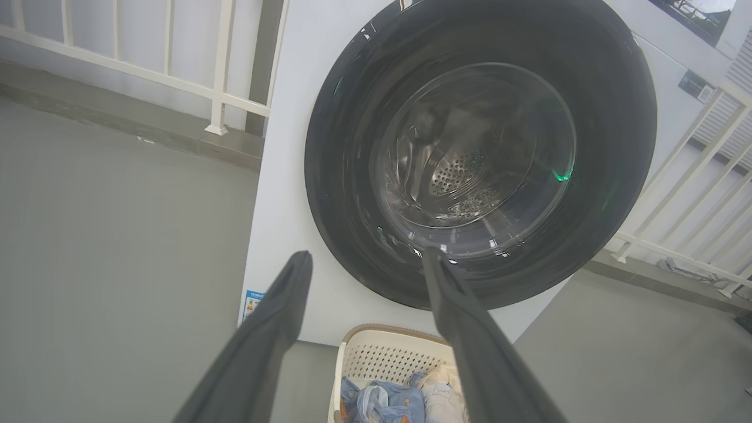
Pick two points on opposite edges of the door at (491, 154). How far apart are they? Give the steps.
True size ≈ 47.8 cm
Edge pixels: (305, 154), (651, 154)
Size in pixels = 651 − 305 = 346 px
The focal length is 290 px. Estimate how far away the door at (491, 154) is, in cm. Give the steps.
Distance from the camera = focal length × true size ÷ size in pixels = 290 × 47.8 ÷ 346 = 40.1 cm
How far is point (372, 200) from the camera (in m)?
0.459
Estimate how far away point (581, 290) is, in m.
1.374
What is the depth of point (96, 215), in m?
0.727
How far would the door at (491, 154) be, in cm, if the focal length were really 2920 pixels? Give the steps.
Distance from the camera = focal length × true size ÷ size in pixels = 2920 × 47.8 ÷ 346 = 403.4 cm
